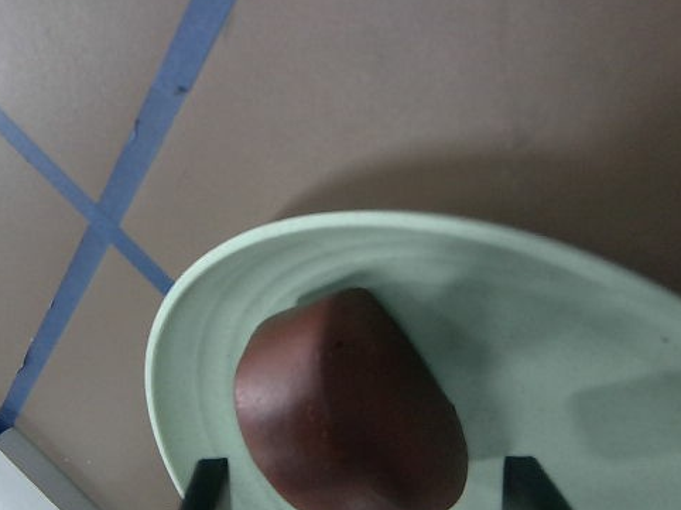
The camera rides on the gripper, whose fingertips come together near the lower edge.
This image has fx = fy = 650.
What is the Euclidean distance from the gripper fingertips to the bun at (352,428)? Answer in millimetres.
24 millimetres
